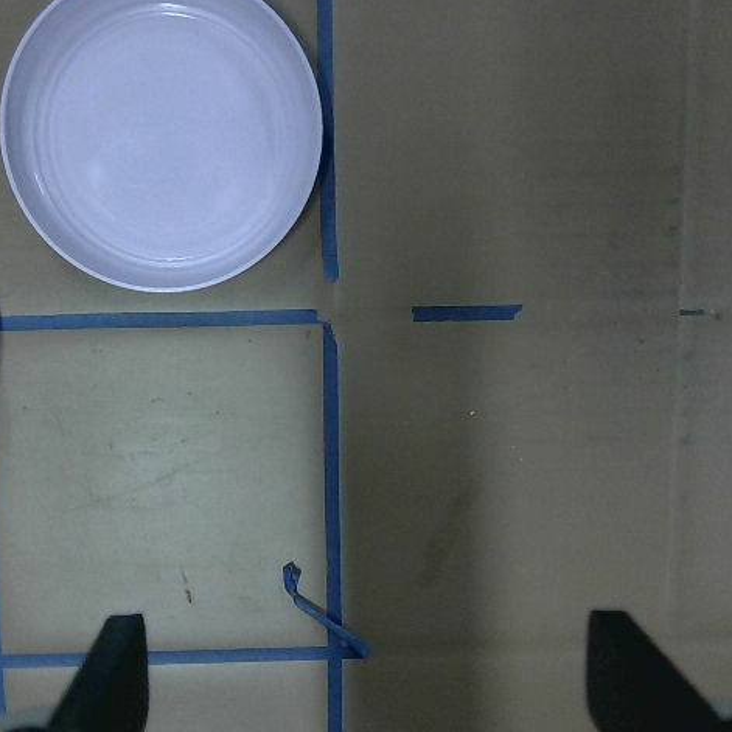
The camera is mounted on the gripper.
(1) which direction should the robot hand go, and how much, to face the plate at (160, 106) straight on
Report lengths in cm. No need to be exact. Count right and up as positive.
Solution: [-11, +19]
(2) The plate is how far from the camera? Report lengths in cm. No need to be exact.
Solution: 46
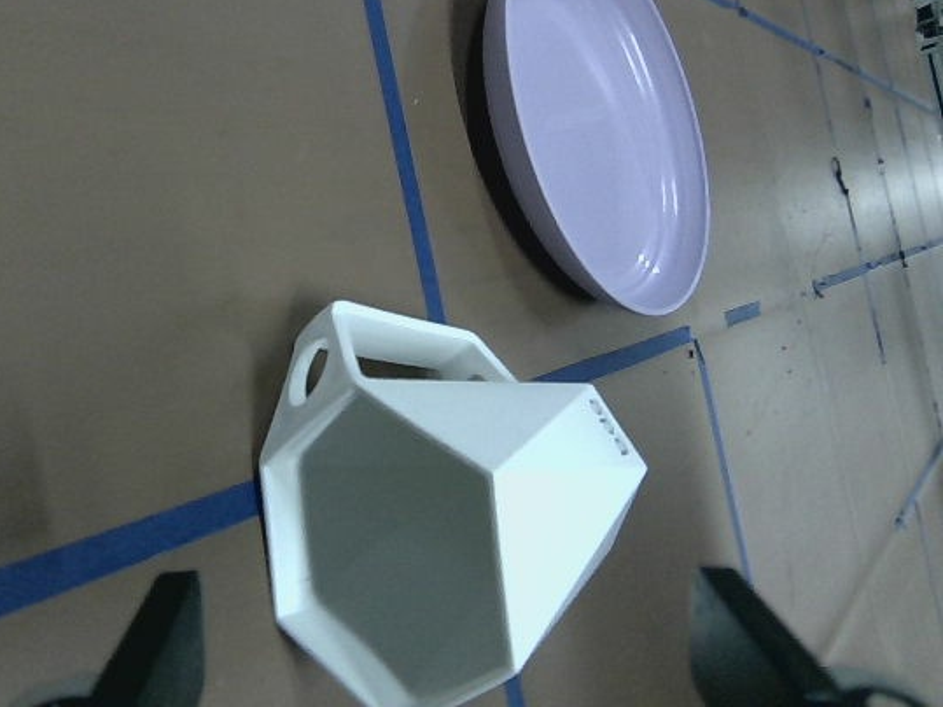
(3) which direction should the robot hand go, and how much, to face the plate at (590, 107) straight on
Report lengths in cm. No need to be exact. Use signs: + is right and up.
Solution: [+9, +12]
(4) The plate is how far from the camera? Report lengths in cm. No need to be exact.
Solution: 42
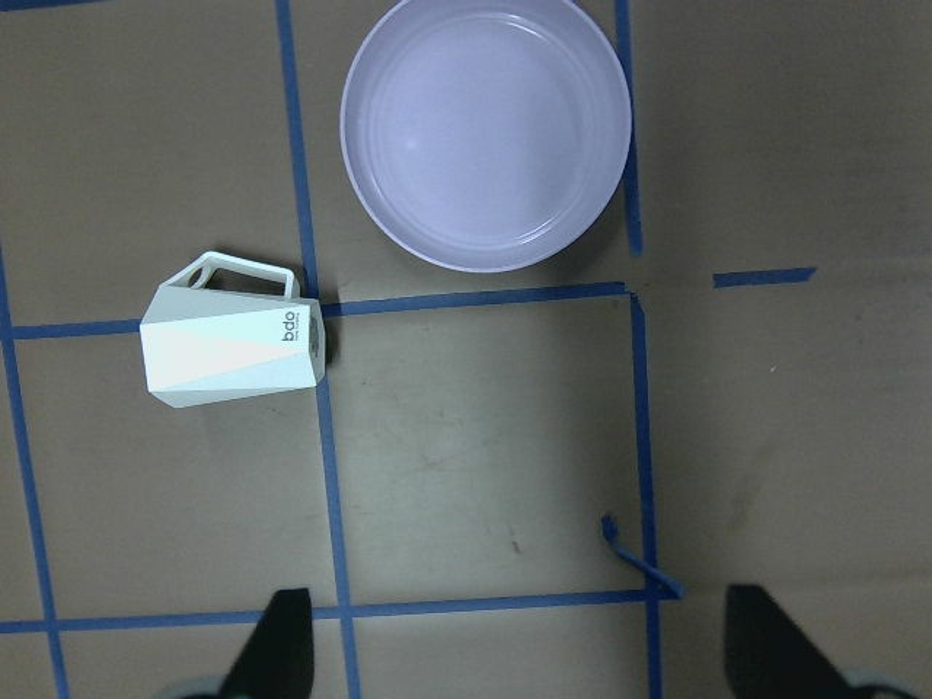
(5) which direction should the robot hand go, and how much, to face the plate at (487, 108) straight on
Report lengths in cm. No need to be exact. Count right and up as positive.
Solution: [+0, +20]
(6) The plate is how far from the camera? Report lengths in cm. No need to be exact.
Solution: 48
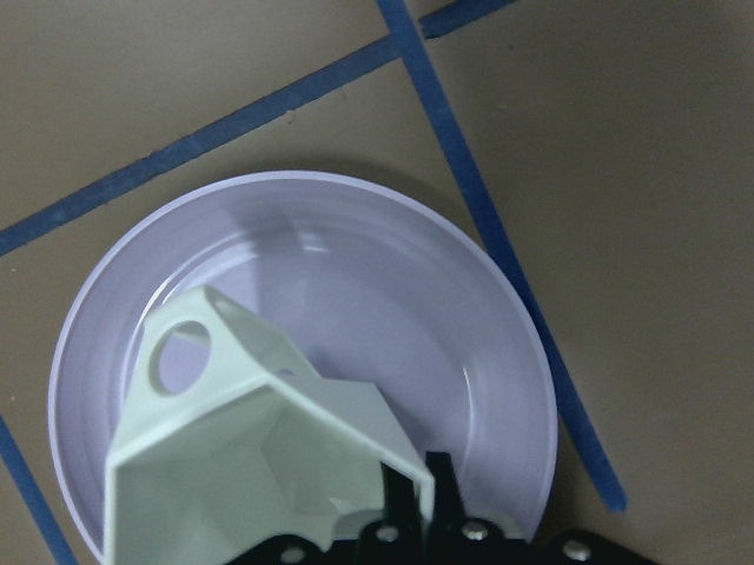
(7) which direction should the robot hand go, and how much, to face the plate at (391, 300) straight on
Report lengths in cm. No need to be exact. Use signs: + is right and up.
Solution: [-1, +4]
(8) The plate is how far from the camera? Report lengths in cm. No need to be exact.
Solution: 22
